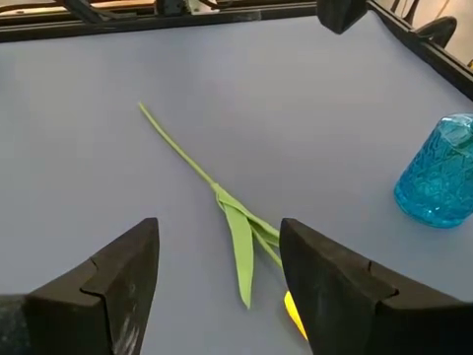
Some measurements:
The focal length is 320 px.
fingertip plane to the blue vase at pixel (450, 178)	16 centimeters
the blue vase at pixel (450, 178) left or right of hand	right
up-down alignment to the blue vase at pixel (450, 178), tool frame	4 centimeters down
